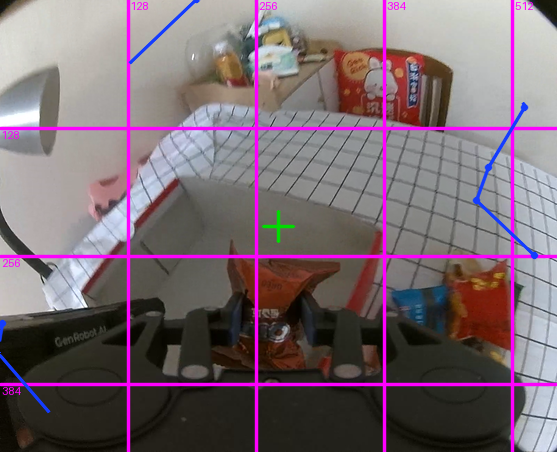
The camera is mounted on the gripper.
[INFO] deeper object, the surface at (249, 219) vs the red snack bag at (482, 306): the surface at (249, 219)
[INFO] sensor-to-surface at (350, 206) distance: 14.7 in
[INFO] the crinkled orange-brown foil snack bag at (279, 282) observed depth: 4.8 in
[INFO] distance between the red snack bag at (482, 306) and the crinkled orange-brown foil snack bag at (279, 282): 8.4 in
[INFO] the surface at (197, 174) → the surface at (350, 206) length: 12.9 in
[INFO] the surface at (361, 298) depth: 8.9 in
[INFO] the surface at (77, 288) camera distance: 14.8 in
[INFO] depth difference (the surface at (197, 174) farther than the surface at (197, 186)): 7.5 in
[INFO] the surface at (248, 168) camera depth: 19.4 in
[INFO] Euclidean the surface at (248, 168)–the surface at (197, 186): 7.0 in
